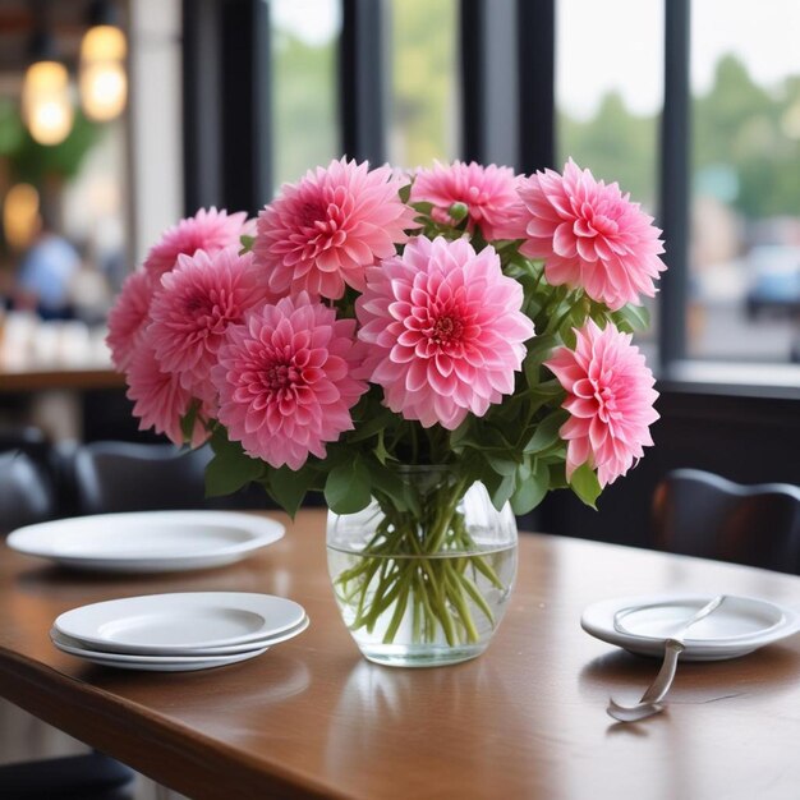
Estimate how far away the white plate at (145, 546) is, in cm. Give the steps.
Opposite edges: (6, 537), (283, 537)
Physical size ≈ 27.9 cm
Apparent size = 283 − 6 = 277 px
Focal length ≈ 1950 px
Distance = focal length × physical size / apparent size = 1950 × 27.9 / 277 = 196.4 cm
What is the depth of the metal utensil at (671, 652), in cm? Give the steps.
Opposite edges: (725, 598), (611, 717)
Physical size ≈ 11.6 cm
Apparent size = √((725 − 611)² + (717 − 598)²) = 165 px
Distance = focal length × physical size / apparent size = 1950 × 11.6 / 165 = 137.1 cm
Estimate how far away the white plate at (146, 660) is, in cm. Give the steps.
Opposite edges: (50, 635), (261, 655)
Physical size ≈ 15.3 cm
Apparent size = √((261 − 50)² + (655 − 635)²) = 212 px
Distance = focal length × physical size / apparent size = 1950 × 15.3 / 212 = 140.7 cm
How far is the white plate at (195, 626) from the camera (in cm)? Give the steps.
Opposite edges: (53, 623), (305, 623)
Physical size ≈ 19.7 cm
Apparent size = 305 − 53 = 252 px
Distance = focal length × physical size / apparent size = 1950 × 19.7 / 252 = 152.4 cm
